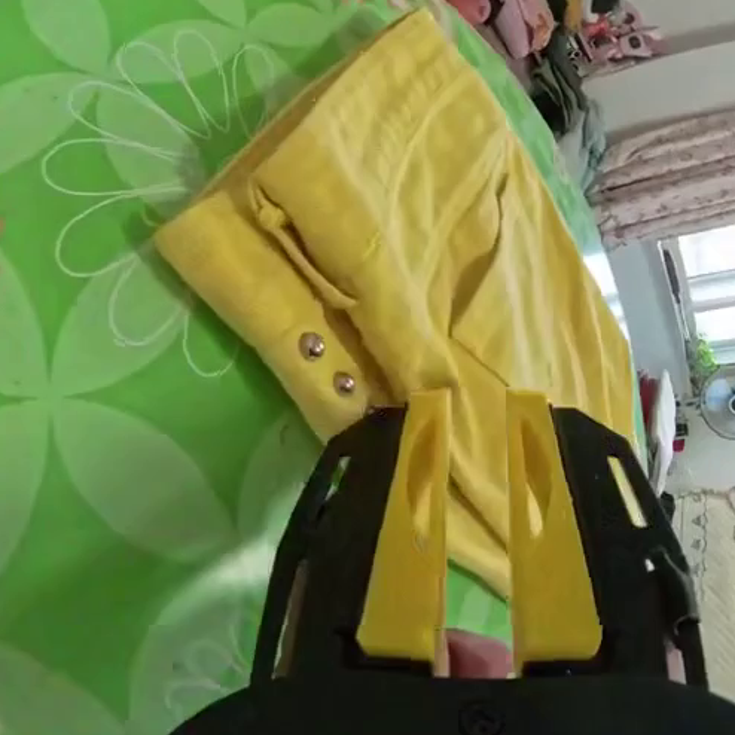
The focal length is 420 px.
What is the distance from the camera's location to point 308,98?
17.3cm

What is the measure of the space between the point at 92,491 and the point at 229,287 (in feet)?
0.250

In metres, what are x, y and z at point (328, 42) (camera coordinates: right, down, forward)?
(-0.034, -0.195, 0.213)

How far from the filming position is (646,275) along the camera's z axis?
1995mm

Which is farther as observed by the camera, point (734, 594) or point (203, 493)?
point (734, 594)

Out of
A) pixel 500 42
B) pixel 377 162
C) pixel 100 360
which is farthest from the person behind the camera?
pixel 500 42

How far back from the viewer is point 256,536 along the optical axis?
0.143 m

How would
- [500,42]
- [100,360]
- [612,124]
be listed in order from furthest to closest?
[612,124], [500,42], [100,360]

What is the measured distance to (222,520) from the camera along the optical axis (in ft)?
0.448

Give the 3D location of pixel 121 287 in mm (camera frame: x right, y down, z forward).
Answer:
(-82, -26, 127)

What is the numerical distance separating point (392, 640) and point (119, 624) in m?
0.097

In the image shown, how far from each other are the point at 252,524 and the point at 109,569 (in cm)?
5.3

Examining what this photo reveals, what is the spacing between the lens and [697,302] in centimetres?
225.8

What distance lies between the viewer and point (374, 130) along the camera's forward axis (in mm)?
178

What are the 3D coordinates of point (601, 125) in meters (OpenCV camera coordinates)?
(0.924, -1.055, 1.414)

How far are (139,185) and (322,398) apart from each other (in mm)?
102

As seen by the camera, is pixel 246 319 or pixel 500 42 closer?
pixel 246 319

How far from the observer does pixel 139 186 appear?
0.439 feet

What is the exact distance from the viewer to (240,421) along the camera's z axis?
0.149 meters

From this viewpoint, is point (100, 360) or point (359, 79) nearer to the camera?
point (100, 360)

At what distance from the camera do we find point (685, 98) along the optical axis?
117.8 centimetres

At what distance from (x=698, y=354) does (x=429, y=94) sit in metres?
3.056

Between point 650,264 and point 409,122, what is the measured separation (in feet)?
7.714
